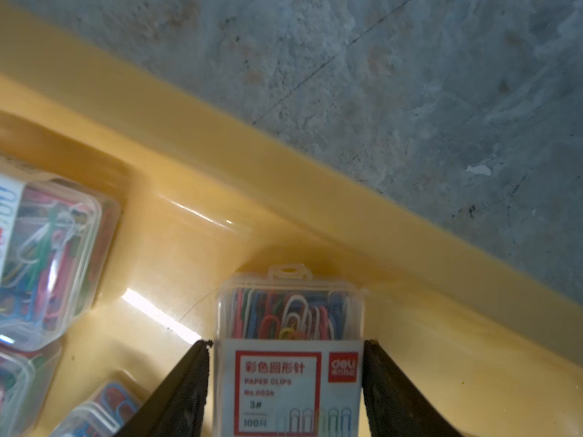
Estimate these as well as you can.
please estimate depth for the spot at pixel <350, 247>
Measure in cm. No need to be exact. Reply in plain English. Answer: The camera is separated from the spot at pixel <350, 247> by 11 centimetres.
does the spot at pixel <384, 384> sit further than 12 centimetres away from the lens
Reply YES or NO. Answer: NO
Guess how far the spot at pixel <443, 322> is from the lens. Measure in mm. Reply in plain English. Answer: Looking through the camera, the spot at pixel <443, 322> is about 115 millimetres away.
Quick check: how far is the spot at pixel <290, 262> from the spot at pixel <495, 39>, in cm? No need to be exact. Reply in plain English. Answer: The actual distance between the spot at pixel <290, 262> and the spot at pixel <495, 39> is close to 12 centimetres.
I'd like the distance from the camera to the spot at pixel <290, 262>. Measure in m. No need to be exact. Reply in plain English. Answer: The spot at pixel <290, 262> sits 0.11 metres from the camera.
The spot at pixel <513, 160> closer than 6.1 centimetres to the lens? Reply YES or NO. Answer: NO
